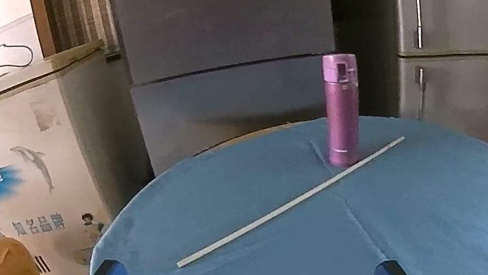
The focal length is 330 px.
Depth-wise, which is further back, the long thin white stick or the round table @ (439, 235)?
The long thin white stick is deeper.
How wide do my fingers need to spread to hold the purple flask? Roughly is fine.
It measures about 0.06 m.
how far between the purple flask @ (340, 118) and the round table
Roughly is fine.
Roughly 0.28 m.
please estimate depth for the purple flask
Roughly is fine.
Close to 0.60 m.
